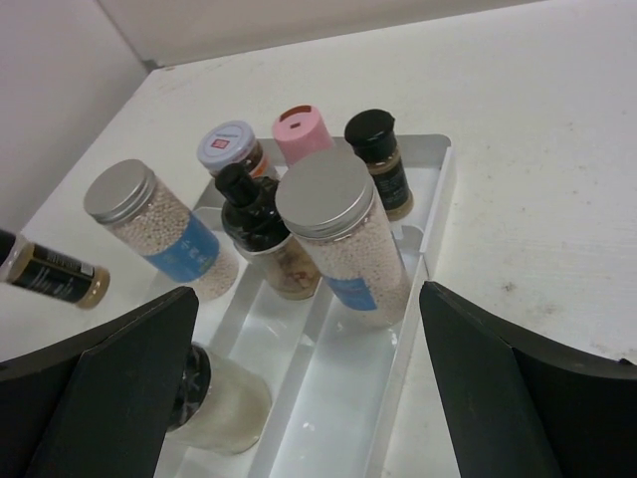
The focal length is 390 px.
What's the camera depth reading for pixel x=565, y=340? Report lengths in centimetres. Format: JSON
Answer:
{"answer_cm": 27.5}
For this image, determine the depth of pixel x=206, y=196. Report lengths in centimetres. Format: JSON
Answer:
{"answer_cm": 45.1}
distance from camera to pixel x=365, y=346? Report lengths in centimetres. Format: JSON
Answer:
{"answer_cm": 32.0}
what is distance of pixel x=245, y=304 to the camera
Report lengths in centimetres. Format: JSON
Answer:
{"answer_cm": 37.6}
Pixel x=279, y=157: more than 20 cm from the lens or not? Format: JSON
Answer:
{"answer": true}
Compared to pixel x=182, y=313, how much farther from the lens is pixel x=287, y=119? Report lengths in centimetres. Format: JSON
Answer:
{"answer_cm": 21.8}
